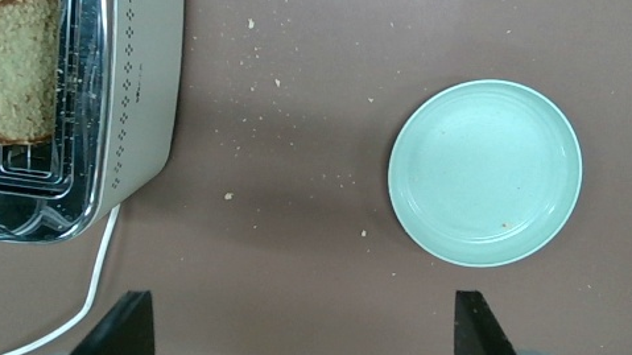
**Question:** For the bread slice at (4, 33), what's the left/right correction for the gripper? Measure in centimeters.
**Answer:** 20.2 cm left.

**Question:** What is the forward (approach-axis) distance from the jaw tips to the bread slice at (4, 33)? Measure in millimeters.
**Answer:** 166 mm.

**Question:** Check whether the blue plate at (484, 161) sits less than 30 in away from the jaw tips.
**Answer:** Yes.

